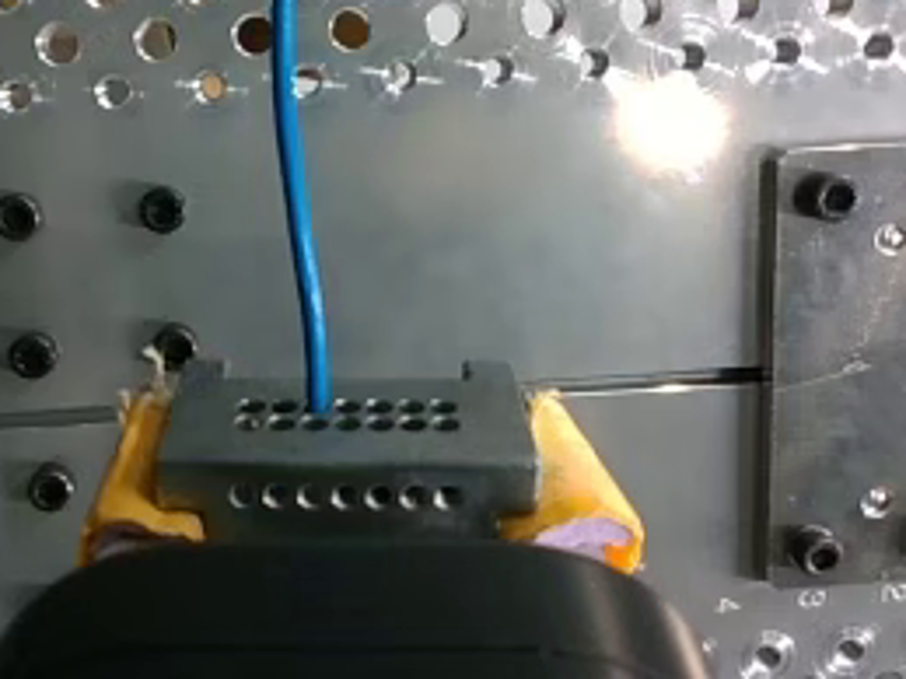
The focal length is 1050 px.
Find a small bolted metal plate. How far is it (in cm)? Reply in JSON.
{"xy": [883, 365], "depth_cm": 23.1}
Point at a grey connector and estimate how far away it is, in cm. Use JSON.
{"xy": [355, 446], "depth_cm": 11.3}
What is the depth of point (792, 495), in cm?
23.7
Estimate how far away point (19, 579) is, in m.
0.239
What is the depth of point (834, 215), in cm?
22.0
